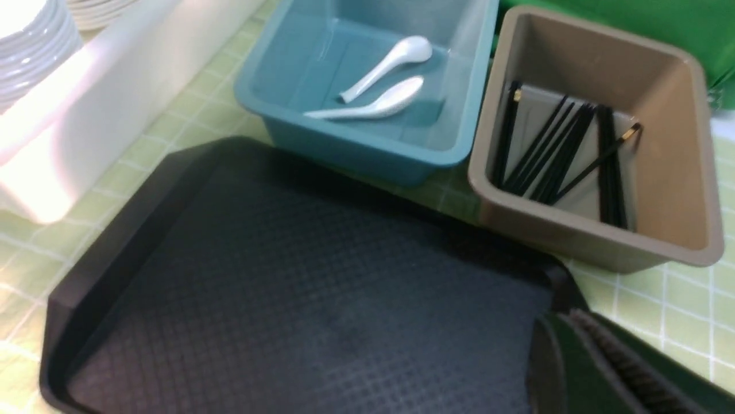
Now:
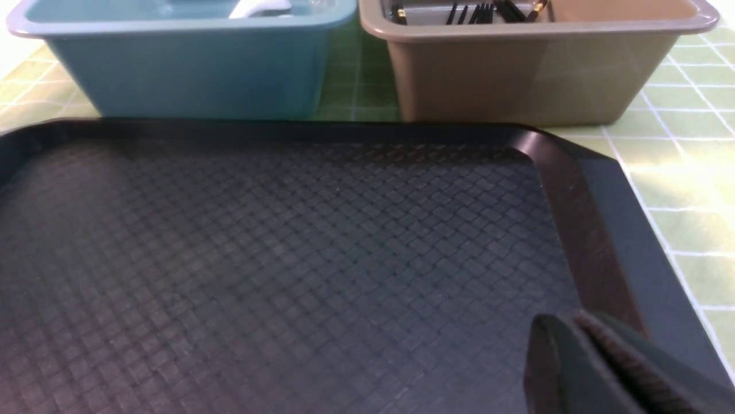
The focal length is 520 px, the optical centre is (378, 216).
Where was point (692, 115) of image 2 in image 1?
[691, 287]
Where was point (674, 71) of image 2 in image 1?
hidden
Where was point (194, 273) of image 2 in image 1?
[311, 302]
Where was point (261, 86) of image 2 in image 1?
[387, 168]
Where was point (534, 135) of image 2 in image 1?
[560, 271]
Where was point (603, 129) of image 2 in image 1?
[618, 276]
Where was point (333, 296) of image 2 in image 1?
[386, 351]
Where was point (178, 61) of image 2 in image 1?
[339, 143]
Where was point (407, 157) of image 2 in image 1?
[468, 253]
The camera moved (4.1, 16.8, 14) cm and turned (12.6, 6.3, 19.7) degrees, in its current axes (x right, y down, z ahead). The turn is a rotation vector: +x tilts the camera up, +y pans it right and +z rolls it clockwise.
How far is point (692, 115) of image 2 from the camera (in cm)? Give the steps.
Same point in image 1: (691, 287)
Lens distortion: small
Corrected for the turn = (691, 287) rotated by (-12.6, -6.3, -19.7) degrees = (651, 299)
Parallax in y = 299 - 115 = 184 px
Pixels from centre = 299 - 216 = 83 px
Depth = (focal length * move down - pixels from centre * move ahead) / parallax = (520 * 16.8 - 83 * 14) / 184 = (8736 - 1162) / 184 = 7574 / 184 = 41.2 cm
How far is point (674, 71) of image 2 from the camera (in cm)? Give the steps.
Same point in image 1: hidden, so can't triangulate
Estimated depth ~ 46.8 cm
